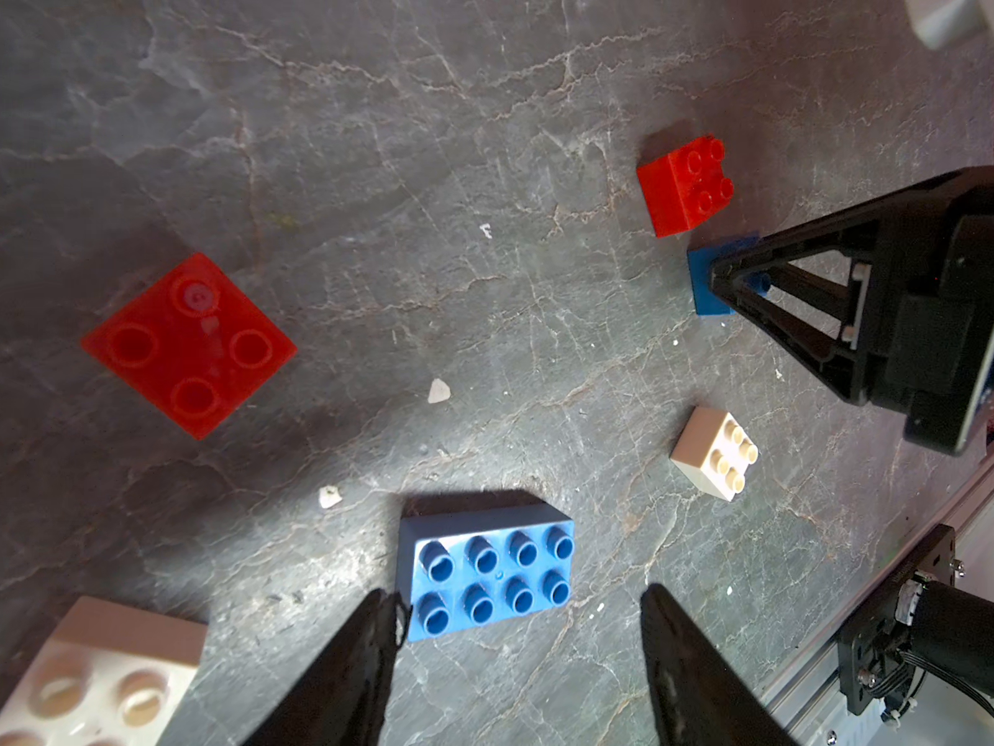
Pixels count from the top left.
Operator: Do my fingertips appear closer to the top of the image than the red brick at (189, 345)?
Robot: No
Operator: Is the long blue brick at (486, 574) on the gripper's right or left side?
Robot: left
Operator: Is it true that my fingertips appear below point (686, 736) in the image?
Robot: No
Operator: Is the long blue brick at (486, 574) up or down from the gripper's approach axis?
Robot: down
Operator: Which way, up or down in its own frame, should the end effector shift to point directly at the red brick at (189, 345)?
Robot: up
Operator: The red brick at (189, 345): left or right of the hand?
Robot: left
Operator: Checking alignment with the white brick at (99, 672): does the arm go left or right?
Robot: left
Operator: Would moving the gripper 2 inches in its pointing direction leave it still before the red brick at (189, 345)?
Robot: No
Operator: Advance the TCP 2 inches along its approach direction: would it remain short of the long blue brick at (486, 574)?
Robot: No
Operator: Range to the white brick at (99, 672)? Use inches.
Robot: 3.8
